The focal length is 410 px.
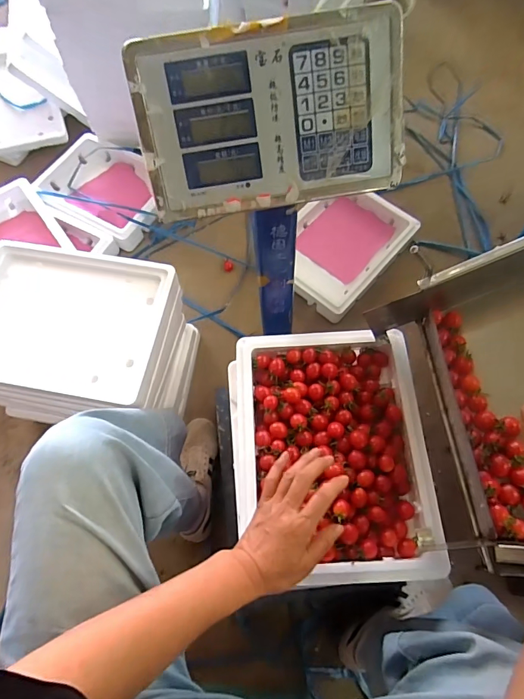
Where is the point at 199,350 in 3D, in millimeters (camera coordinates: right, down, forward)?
(-149, 4, 985)

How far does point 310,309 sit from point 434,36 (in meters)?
1.05

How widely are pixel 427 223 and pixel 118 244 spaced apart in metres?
0.83

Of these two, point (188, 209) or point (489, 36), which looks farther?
point (489, 36)

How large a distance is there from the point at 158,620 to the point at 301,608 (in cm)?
48.2

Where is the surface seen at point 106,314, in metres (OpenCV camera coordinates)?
(-0.277, -0.062, 0.735)

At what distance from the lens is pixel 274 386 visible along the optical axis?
64.6 centimetres

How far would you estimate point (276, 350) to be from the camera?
2.147ft

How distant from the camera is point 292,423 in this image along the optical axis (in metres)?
0.59

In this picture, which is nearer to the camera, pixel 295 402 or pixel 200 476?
pixel 295 402

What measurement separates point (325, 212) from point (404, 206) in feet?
0.74

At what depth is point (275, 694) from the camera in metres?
0.70

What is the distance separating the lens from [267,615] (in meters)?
0.76

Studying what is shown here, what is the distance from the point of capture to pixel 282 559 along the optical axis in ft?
1.41

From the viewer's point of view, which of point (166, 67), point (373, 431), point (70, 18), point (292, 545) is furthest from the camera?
point (70, 18)

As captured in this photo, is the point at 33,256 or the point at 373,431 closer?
the point at 373,431

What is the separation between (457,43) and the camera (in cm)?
131.0

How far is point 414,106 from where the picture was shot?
1.24m

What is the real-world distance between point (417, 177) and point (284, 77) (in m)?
0.92

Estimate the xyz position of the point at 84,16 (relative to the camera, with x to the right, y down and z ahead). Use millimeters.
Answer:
(-395, -740, 914)

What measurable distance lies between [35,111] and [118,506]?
122.5 cm

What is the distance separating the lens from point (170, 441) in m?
0.71

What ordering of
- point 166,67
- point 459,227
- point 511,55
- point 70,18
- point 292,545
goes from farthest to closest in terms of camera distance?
1. point 511,55
2. point 459,227
3. point 70,18
4. point 292,545
5. point 166,67
